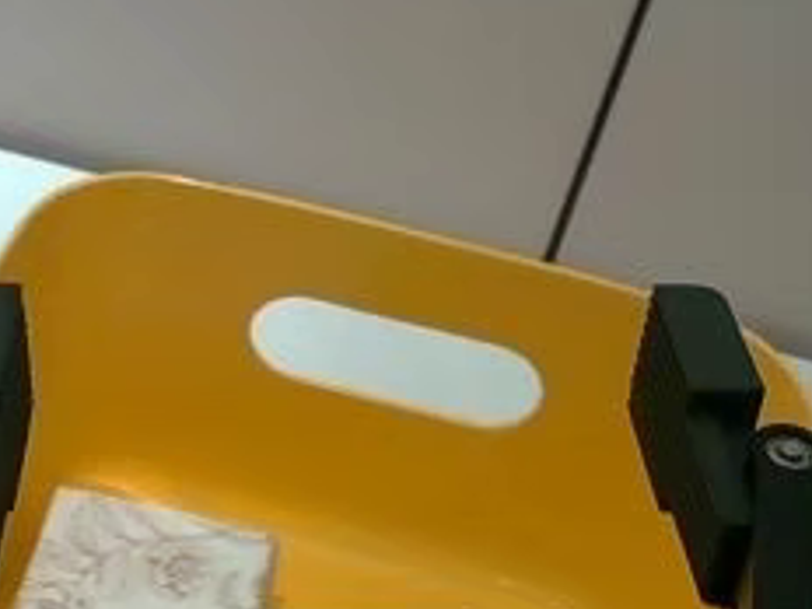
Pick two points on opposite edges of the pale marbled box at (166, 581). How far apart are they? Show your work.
True size ≈ 6.8 cm
Endpoints: (26, 581), (274, 581)
Apparent size = 274 − 26 = 248 px
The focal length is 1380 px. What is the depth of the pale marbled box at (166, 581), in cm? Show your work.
Depth = focal length × true size ÷ apparent size = 1380 × 6.8 ÷ 248 = 37.8 cm
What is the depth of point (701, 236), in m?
0.46
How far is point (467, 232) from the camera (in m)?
0.48
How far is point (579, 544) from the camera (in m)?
0.40
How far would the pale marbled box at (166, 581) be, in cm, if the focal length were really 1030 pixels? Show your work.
Depth = focal length × true size ÷ apparent size = 1030 × 6.8 ÷ 248 = 28.2 cm
